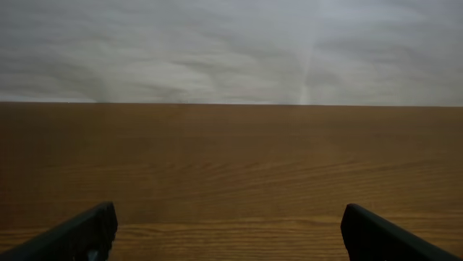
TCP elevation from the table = 0.177 m
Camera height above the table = 0.257 m
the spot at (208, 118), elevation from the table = 0.000 m
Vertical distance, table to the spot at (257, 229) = 0.000 m
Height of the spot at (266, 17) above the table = 0.219 m
